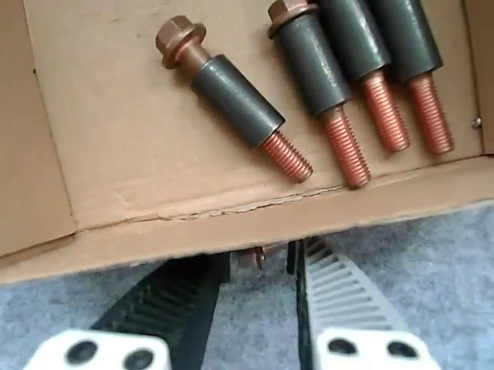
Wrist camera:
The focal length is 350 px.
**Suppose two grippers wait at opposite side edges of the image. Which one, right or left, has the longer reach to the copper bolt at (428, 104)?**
left

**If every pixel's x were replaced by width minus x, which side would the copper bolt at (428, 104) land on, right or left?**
left

